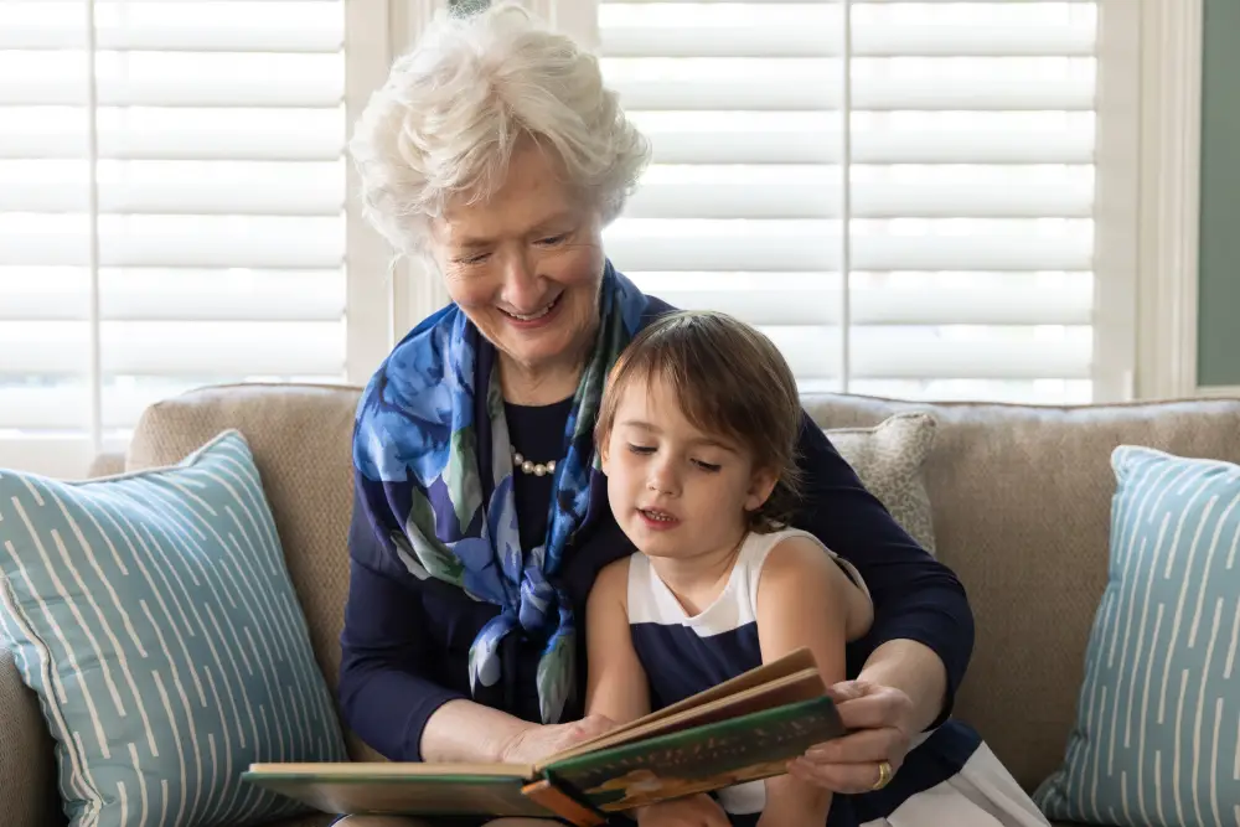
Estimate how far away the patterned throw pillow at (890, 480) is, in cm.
266.6
